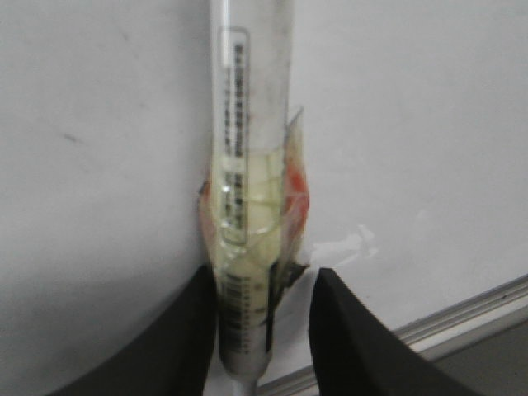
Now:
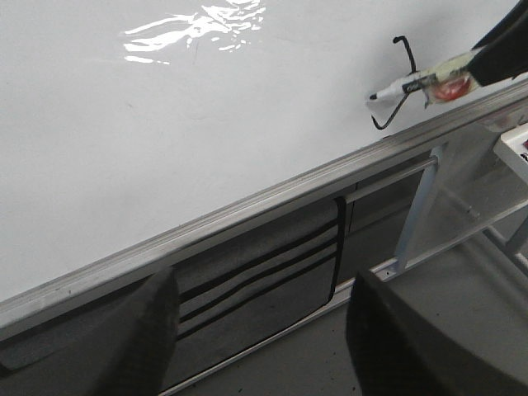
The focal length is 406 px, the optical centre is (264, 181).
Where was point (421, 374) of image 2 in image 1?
on the gripper
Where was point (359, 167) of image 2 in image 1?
out of view
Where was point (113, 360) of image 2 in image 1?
on the gripper
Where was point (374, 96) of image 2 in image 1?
out of view
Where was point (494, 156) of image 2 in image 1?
out of view
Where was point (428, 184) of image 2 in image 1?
out of view
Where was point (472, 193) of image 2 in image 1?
out of view
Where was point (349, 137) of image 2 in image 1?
out of view
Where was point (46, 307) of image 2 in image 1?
out of view
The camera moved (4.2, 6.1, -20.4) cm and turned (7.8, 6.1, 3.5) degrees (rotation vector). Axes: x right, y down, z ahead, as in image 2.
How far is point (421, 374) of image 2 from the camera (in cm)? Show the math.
Match in image 1: it moves with the camera, so can't triangulate
Depth by eye: about 7.0 cm
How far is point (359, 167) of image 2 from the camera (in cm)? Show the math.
Match in image 1: out of view, so can't triangulate
Depth by eye: about 37.5 cm
